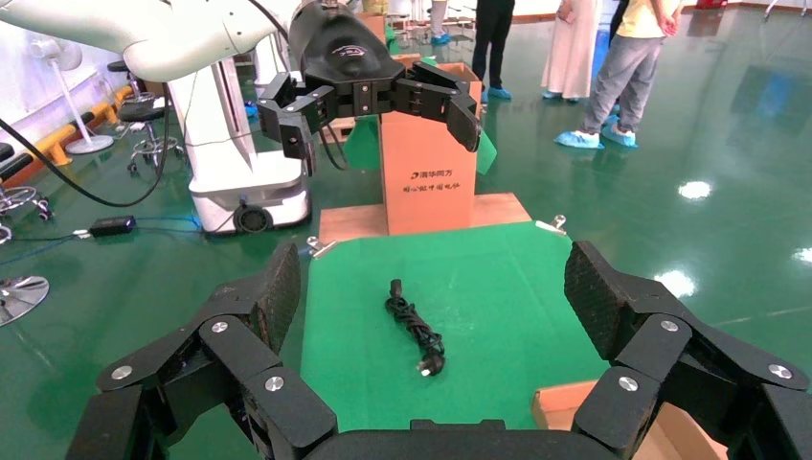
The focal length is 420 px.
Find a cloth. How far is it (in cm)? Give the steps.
Location: (568, 67)
Endpoints: (551, 44), (594, 50)
Span in the image = sqrt((594 - 551)**2 + (50 - 44)**2) = 43 px
Actual span ~ 37.1 cm
Distance = focal length * actual span / span in the image = 420 * 37.1 / 43 = 362.4 cm
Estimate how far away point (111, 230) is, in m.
2.33
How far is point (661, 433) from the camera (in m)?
0.58
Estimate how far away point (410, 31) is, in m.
5.42
